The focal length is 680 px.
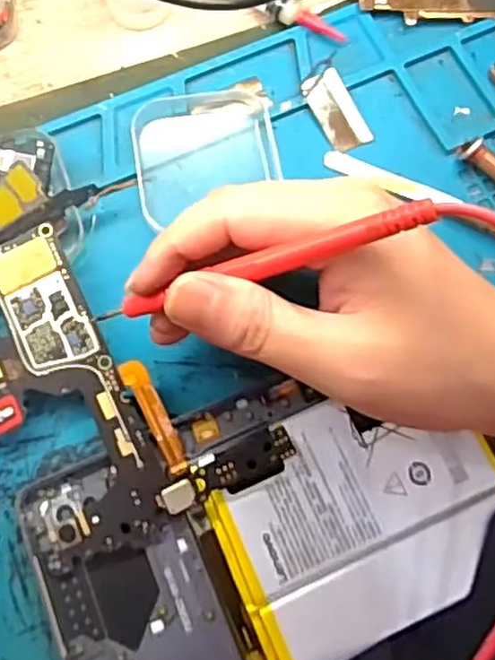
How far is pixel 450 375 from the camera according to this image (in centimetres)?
22.2

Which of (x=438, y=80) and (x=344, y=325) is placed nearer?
(x=344, y=325)

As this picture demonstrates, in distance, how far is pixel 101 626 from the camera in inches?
10.88

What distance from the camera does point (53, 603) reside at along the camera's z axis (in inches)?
10.75

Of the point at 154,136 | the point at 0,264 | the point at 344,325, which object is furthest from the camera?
the point at 154,136

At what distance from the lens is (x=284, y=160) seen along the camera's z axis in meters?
0.312

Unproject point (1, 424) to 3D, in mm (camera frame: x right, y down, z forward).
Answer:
(-97, 35, 272)

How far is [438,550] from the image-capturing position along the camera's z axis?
0.289m

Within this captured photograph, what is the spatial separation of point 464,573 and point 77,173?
0.215 meters

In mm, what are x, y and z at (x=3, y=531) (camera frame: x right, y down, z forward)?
(-96, 74, 279)

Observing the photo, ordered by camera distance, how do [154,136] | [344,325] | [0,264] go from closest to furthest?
[344,325] → [0,264] → [154,136]

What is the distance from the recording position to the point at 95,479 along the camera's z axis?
0.926 ft

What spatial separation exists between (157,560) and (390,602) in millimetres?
85

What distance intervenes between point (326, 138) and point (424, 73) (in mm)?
62

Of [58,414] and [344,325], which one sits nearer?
[344,325]

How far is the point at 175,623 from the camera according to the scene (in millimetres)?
279

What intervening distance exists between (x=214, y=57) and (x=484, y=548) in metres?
0.232

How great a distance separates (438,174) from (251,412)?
0.454 ft

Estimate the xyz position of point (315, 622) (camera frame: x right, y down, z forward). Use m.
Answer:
(0.021, 0.098, 0.282)

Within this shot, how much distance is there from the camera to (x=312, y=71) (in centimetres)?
31.7

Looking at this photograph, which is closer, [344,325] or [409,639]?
[344,325]

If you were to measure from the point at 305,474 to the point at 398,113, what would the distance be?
0.168 m

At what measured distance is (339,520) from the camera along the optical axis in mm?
287
